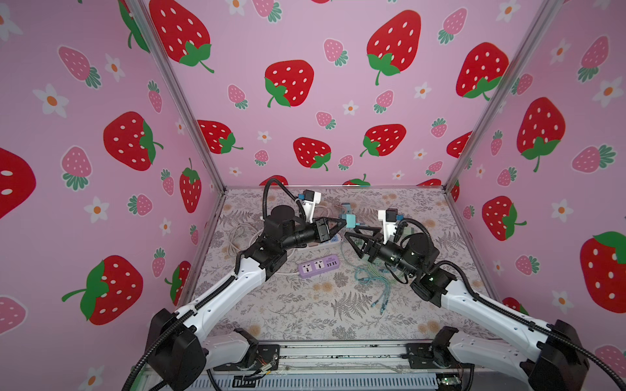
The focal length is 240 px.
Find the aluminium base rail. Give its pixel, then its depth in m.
(301, 367), 0.741 m
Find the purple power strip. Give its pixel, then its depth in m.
(315, 267), 0.926 m
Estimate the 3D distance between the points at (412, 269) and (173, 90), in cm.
99.3
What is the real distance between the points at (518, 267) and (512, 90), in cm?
63.4
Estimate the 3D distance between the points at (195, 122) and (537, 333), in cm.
121.3
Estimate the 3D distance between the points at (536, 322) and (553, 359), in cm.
6.3
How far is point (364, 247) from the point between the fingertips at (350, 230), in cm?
8.0
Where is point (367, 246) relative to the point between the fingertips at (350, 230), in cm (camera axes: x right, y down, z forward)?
3.5, 3.5, -7.7
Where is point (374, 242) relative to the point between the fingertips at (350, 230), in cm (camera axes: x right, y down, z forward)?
5.0, 2.3, -8.8
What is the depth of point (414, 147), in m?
1.108
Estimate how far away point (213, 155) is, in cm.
110.8
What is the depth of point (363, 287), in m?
0.907
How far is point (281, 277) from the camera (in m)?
0.932
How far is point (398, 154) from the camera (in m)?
1.129
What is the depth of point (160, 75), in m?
0.821
